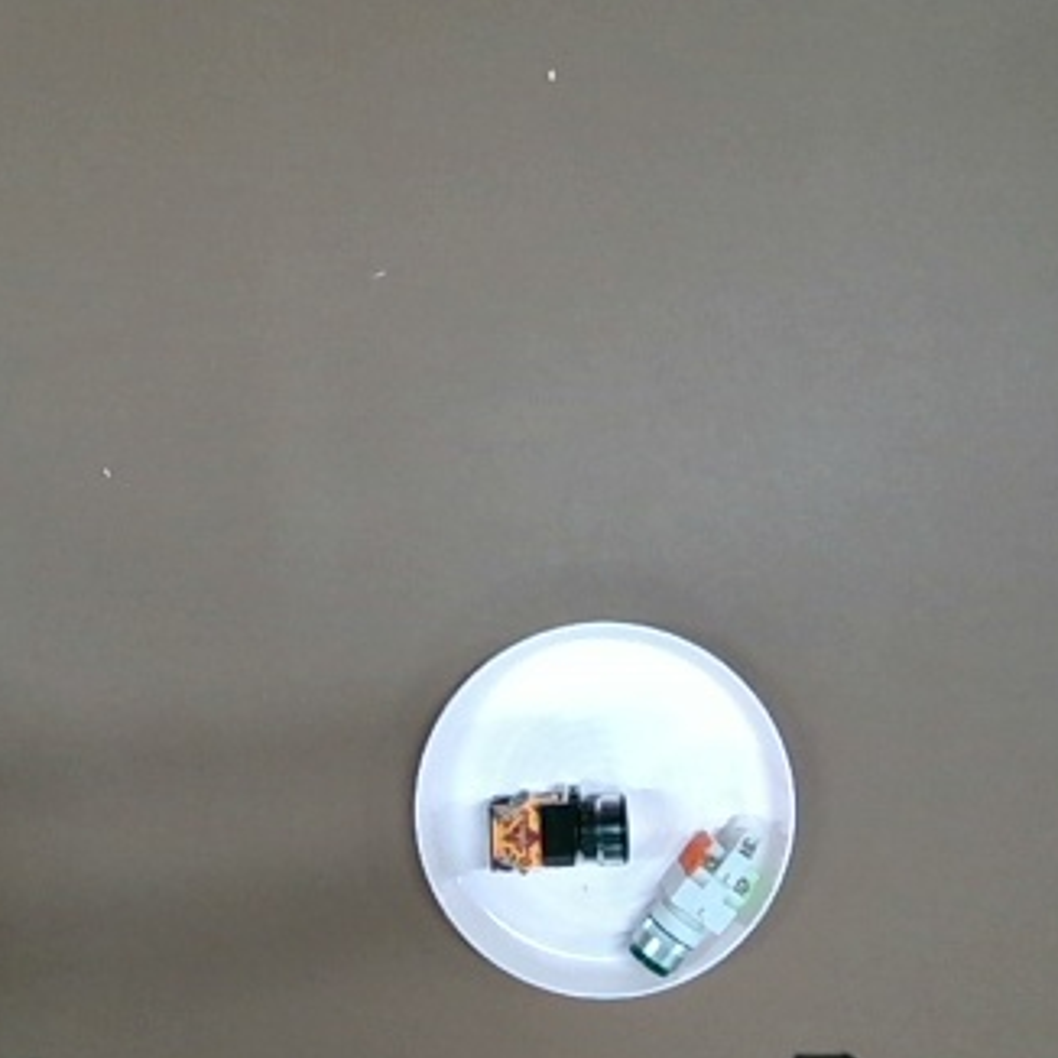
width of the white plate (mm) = 184
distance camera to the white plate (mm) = 622
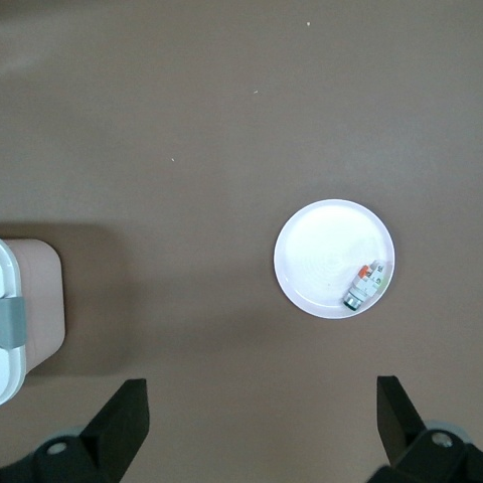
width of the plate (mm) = 183
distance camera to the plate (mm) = 609
